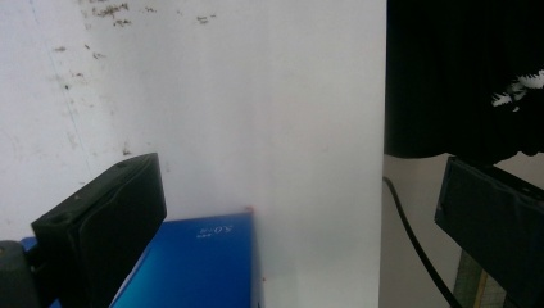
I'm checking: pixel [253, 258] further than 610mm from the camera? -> No
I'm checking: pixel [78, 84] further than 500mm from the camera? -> No
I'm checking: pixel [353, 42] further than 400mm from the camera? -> No
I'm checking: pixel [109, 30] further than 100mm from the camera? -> Yes
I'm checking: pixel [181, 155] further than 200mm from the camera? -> Yes
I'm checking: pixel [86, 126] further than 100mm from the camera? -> Yes
